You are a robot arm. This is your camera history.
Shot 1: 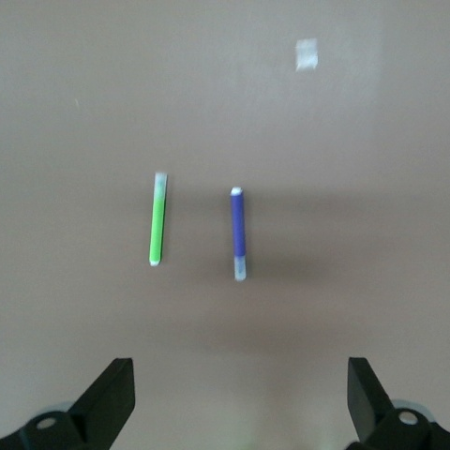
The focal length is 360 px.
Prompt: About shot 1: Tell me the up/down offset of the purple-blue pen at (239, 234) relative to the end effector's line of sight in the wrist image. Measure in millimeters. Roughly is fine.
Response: Up by 26 mm

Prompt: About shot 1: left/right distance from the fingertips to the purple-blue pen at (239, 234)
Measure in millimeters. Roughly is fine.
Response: Left by 25 mm

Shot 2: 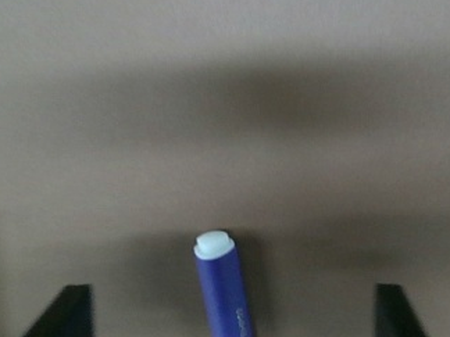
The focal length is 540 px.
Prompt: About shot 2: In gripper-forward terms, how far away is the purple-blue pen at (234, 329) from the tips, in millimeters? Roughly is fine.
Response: 33 mm

